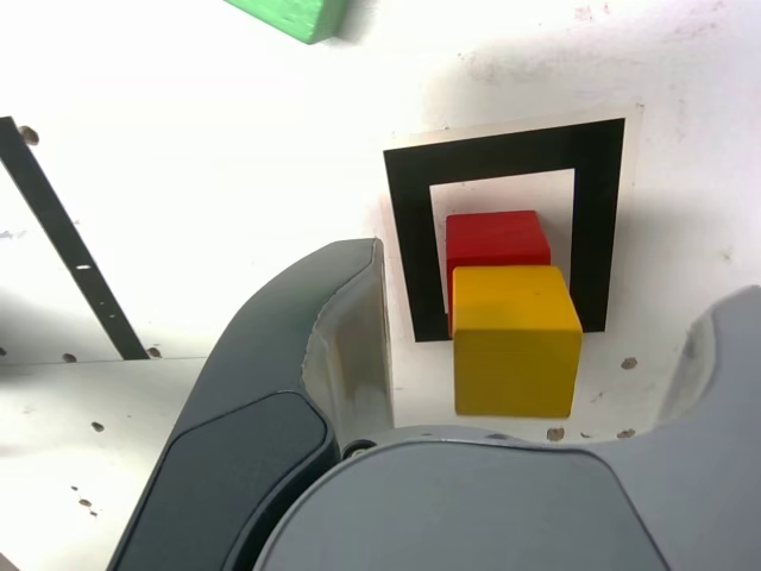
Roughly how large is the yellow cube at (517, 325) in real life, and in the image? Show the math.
Real size ≈ 5.4 cm
Edges: (517, 267), (517, 415)
Size in pixels = 415 - 267 = 148 px
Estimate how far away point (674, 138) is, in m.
0.18
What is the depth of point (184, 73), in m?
0.20
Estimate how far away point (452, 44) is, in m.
0.18
